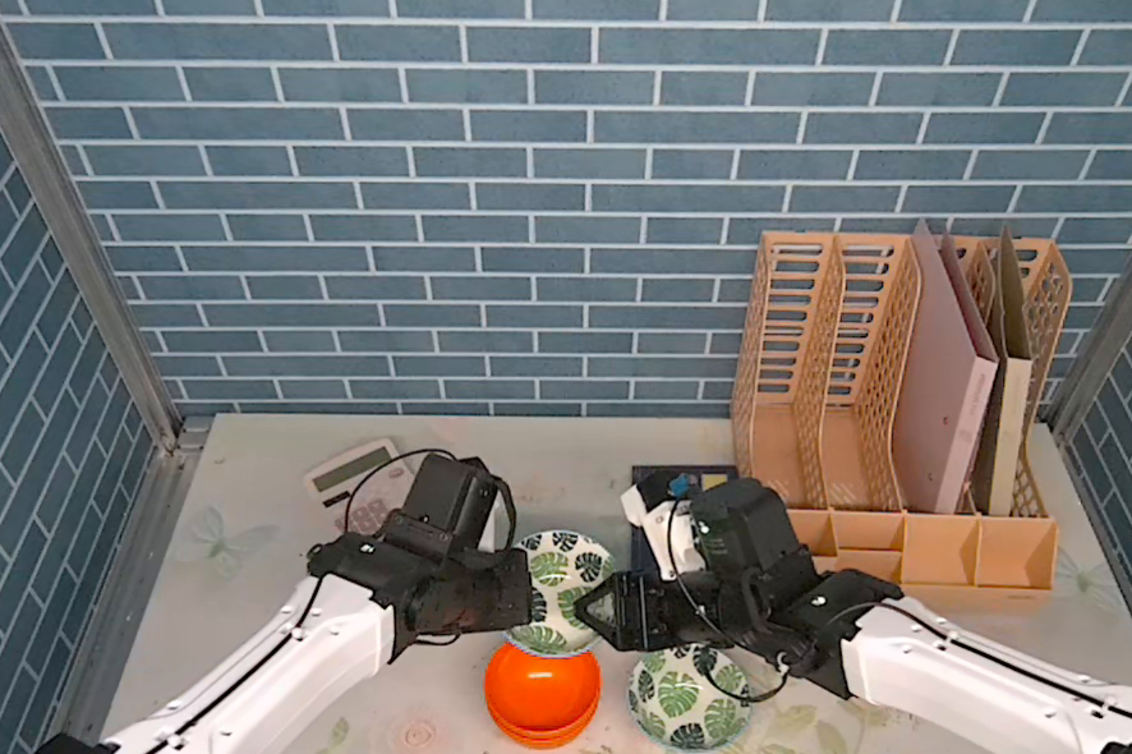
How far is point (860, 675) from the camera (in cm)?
61.2
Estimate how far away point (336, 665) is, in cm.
55.5
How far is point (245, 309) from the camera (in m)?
1.126
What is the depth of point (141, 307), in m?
1.124
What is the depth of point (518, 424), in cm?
123.8
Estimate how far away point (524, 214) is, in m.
1.035
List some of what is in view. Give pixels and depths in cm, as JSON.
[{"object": "pink folder", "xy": [943, 430], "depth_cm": 97.5}, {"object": "tan folder", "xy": [1009, 436], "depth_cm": 94.8}]
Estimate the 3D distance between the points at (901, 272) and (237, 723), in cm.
87.2
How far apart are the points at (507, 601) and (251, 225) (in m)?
0.565
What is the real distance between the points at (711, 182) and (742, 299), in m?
0.163
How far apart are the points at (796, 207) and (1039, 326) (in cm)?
31.3
